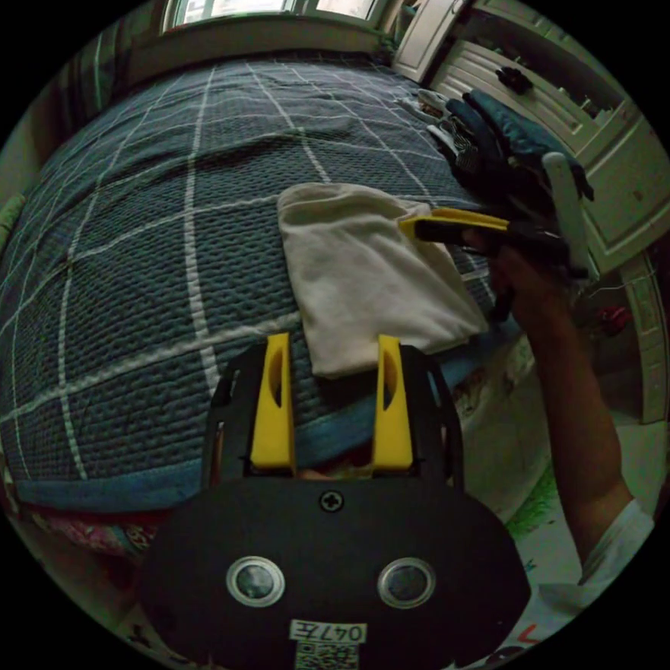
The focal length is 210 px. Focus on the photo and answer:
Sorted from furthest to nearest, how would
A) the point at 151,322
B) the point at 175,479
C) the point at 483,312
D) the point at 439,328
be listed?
the point at 483,312, the point at 439,328, the point at 151,322, the point at 175,479

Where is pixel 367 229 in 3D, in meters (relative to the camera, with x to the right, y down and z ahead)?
(0.040, -0.129, 0.242)

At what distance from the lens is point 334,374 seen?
0.185 metres

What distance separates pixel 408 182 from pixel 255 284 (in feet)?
1.195

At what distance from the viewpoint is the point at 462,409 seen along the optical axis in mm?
237

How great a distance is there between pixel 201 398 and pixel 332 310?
0.145 meters

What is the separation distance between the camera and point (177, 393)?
0.157 meters

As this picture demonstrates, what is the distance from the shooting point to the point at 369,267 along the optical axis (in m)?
0.229

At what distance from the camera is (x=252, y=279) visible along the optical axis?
0.210 metres

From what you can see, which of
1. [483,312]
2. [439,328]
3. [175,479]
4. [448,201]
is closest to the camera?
[175,479]

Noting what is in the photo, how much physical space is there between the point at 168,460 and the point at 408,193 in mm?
507

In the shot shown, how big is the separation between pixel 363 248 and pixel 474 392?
9.36 inches

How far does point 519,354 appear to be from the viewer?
11.78 inches

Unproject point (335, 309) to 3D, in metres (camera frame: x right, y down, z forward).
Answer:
(0.001, -0.025, 0.204)

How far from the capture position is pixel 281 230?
0.218 metres

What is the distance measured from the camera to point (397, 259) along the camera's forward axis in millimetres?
238

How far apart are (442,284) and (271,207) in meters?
0.243

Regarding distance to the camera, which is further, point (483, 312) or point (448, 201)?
point (448, 201)

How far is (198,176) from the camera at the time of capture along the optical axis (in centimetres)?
23.6

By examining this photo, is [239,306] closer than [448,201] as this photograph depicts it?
Yes

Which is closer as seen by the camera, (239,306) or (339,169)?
(239,306)

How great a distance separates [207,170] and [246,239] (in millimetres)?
181

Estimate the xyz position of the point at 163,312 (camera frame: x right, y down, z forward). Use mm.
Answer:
(-171, -23, 173)
